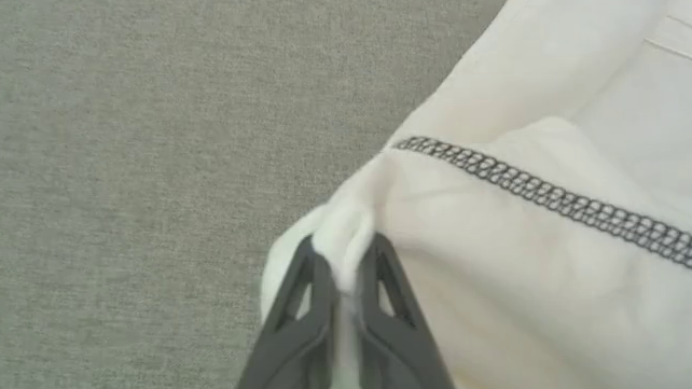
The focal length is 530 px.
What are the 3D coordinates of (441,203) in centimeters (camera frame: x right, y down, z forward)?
(2.0, 0.2, 11.3)

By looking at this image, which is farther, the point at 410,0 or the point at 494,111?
the point at 410,0

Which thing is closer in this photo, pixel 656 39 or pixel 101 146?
pixel 101 146

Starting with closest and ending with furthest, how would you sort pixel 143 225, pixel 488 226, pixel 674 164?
pixel 488 226 < pixel 143 225 < pixel 674 164

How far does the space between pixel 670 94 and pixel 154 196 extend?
8.97 inches

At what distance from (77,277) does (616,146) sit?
208 mm

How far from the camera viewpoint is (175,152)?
0.657ft

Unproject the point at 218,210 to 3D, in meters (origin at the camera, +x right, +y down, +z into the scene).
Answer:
(-0.045, 0.006, 0.189)

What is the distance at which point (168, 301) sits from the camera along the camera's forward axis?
0.173 meters

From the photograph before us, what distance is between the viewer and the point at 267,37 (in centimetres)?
24.0

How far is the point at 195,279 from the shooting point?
17.7 centimetres

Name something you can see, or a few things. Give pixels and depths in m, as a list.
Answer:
- garment [647,231]: 0.109 m

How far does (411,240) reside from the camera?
110mm

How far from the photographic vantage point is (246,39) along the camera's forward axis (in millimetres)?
237

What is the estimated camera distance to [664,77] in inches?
9.64

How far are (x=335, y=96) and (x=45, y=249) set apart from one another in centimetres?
11.9

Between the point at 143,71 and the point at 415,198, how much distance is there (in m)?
0.154

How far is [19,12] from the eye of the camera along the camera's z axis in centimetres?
23.5
